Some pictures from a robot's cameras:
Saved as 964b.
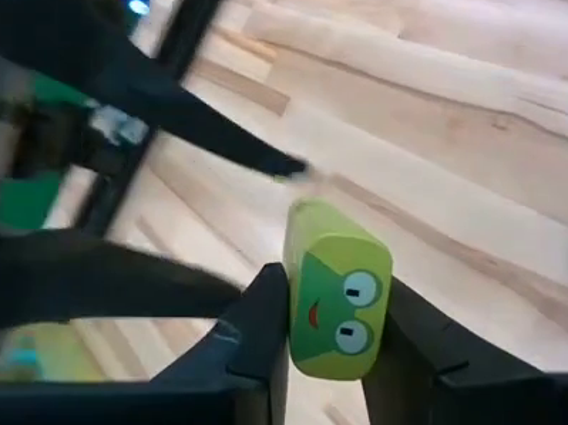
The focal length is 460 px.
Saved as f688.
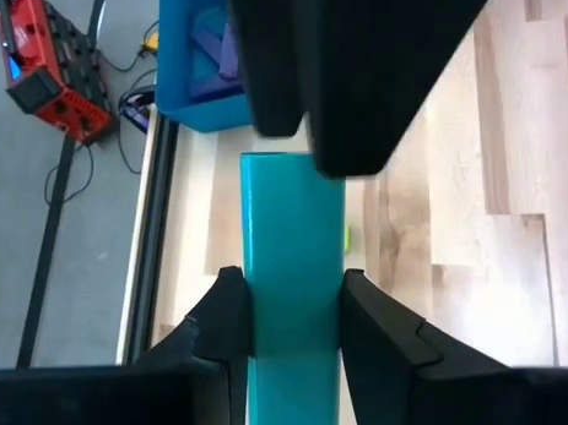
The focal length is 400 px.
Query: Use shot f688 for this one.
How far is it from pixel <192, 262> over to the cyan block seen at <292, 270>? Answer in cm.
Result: approximately 34.0 cm
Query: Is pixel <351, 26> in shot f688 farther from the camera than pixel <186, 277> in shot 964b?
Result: nope
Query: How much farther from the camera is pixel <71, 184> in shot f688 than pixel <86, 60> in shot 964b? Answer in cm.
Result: 150.1 cm
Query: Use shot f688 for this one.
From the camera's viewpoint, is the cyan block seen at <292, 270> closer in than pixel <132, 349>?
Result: yep
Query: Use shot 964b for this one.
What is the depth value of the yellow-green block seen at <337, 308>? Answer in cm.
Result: approximately 8.0 cm
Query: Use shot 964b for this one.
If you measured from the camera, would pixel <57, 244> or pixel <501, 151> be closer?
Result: pixel <57, 244>
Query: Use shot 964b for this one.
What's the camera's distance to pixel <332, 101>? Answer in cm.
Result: approximately 44.8 cm
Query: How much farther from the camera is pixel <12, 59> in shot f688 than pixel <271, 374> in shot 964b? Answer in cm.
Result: 121.6 cm
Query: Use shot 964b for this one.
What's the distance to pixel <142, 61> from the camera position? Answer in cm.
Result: approximately 10.7 cm
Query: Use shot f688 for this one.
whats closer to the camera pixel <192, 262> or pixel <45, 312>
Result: pixel <192, 262>
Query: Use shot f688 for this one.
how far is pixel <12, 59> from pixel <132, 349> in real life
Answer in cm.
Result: approximately 133.3 cm
